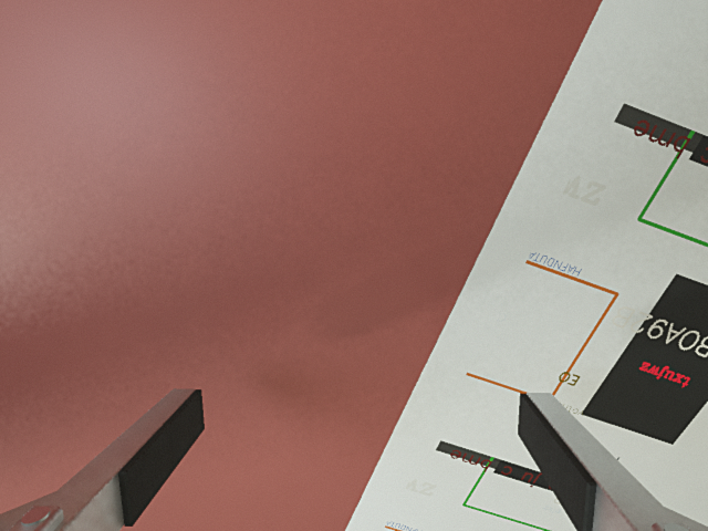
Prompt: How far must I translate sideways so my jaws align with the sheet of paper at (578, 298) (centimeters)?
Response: 8.4 centimeters right

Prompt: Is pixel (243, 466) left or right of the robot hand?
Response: Left

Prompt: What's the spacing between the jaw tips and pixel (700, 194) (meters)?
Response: 0.141 meters

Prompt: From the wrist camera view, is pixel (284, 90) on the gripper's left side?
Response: Yes

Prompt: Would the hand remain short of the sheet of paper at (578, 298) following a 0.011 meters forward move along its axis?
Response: Yes

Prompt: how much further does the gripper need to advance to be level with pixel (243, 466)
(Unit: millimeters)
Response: 40 millimeters

